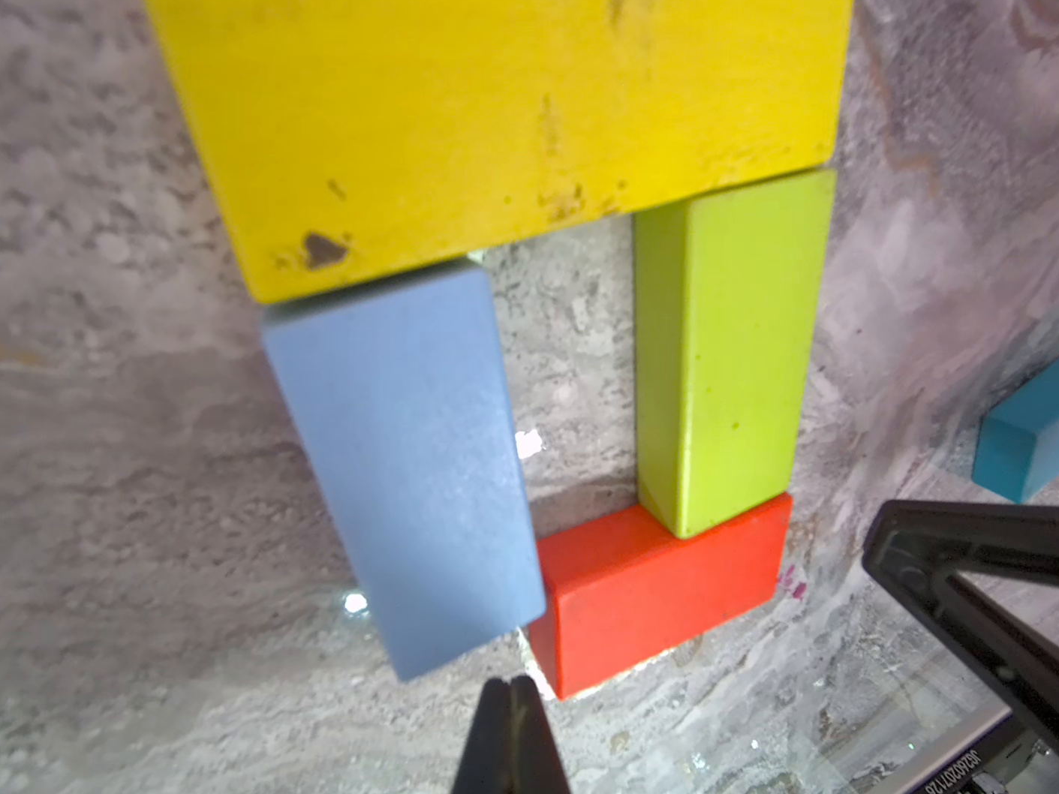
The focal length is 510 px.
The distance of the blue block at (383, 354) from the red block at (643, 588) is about 7.0 cm.
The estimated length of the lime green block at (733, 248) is 6.0 cm.
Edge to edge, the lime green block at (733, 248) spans 3.3 cm.
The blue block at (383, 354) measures 2.8 cm across.
